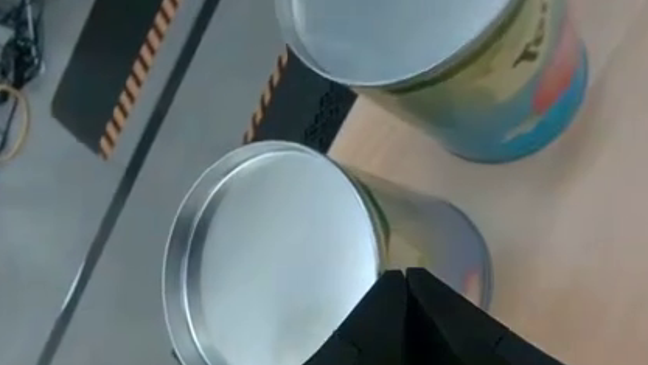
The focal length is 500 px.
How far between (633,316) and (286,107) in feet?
4.612

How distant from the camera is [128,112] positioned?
1939mm

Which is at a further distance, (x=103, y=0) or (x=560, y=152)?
(x=103, y=0)

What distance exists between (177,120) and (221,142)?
229 mm

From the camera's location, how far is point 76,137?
210.8 centimetres

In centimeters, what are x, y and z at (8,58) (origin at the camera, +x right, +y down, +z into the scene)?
(-150.0, -59.0, 250.6)

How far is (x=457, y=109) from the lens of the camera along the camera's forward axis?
13.1cm

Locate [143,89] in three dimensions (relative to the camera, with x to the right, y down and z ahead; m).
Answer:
(-0.659, -0.341, 1.909)

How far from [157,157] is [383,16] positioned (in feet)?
5.914

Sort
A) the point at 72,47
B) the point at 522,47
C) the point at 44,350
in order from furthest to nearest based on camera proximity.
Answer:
1. the point at 72,47
2. the point at 44,350
3. the point at 522,47

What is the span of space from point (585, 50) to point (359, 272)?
126 millimetres

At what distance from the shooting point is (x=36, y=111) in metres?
2.313

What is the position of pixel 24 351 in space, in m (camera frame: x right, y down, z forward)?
(-1.239, 0.704, 2.119)

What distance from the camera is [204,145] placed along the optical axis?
1.697 meters

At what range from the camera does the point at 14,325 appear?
218.1 cm

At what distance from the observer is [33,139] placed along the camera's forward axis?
230.0 centimetres

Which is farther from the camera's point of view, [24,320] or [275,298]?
[24,320]

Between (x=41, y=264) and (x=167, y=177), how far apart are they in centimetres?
80.9

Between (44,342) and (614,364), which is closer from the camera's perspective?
(614,364)

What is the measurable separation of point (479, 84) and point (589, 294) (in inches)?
3.69

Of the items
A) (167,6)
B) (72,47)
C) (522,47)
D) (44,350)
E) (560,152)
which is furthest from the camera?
(72,47)

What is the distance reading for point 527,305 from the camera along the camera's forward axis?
6.96 inches

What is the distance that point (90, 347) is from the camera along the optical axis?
6.197 feet
